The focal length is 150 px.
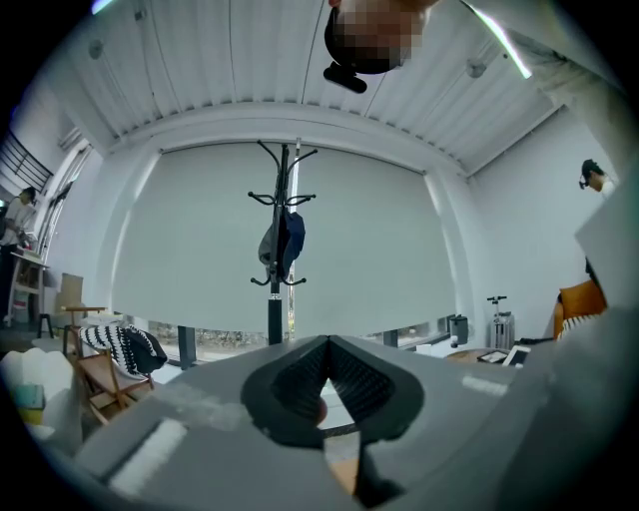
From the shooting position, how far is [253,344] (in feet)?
3.403

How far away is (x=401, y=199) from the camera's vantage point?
4.733 ft

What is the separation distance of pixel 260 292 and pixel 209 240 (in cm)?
56.6

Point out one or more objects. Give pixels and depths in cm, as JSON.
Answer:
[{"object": "coat stand", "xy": [276, 241], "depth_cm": 55.3}]

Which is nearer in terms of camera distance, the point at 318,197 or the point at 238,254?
the point at 238,254

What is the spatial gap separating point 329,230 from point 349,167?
2.581 ft

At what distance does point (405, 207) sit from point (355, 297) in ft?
3.627

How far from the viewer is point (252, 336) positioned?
1051 millimetres

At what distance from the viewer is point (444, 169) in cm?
155.4

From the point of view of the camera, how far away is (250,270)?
981mm

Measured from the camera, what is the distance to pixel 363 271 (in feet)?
3.771

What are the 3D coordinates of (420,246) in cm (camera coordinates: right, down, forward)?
(98.1, -12.7, 134.4)

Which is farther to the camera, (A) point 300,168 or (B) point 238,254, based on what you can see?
(A) point 300,168

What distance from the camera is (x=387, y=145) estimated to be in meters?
1.406

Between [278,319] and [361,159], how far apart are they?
1755mm

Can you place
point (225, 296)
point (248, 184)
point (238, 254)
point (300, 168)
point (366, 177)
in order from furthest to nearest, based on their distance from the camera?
point (366, 177) → point (300, 168) → point (248, 184) → point (238, 254) → point (225, 296)

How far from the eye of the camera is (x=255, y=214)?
3.557ft

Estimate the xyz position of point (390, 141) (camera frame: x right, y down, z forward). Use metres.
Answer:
(0.781, -1.347, 1.373)
